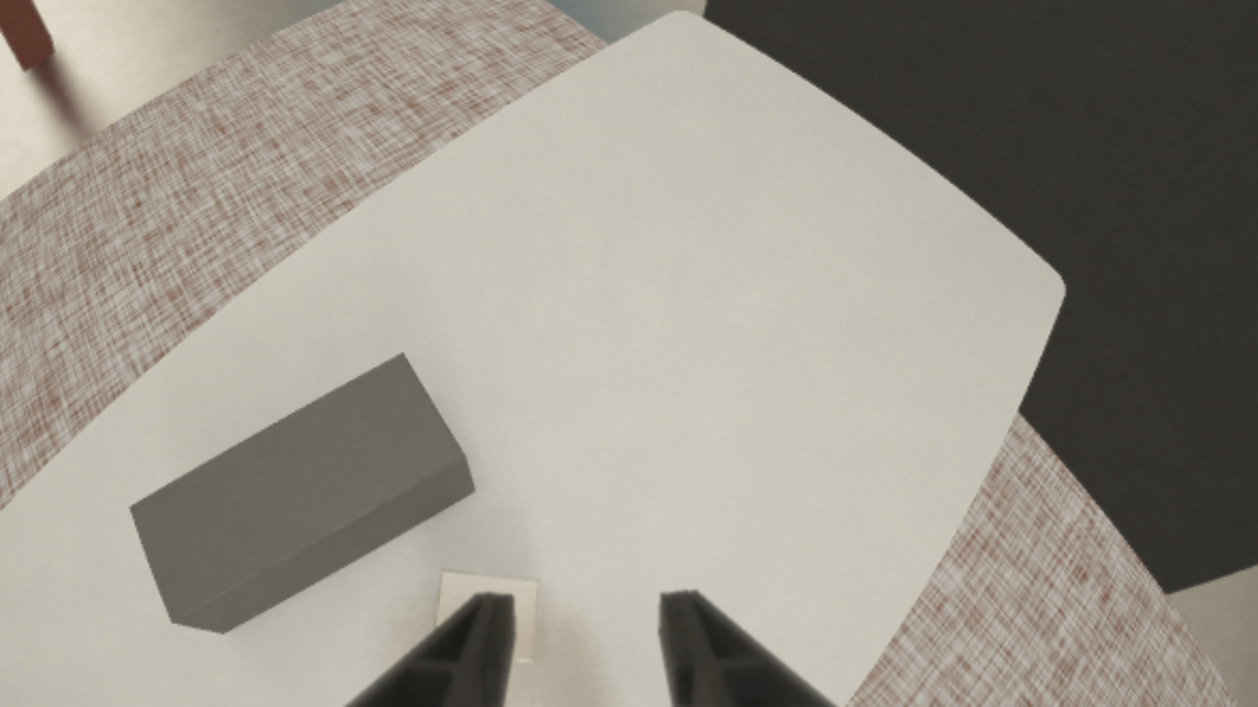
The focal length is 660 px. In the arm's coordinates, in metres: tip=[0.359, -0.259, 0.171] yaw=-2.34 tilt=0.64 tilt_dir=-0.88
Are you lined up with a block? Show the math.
Block: at (524, 592)
Where the gripper would land, going straight down: (556, 646)
Error right in the image ≈ -0.010 m
Error up in the image ≈ 0.015 m
Image right, in the arm's axes = (cos(yaw), sin(yaw)) = (cos(-2.34), sin(-2.34)) = (-0.696, -0.718)
Image up, in the arm's axes = (-sin(yaw), cos(yaw)) = (0.718, -0.696)
Move = error right × image right + error up × image up = -0.010 × (-0.696, -0.718) + 0.015 × (0.718, -0.696) = (0.018, -0.003) m
Goal = tip + move = (0.359, -0.259) + (0.018, -0.003) = (0.377, -0.262) m
Length of the move = √(0.018² + (-0.003)²) = 0.018 m
Lined up (within 0.02 m)? 0.018 < 0.02, so yes
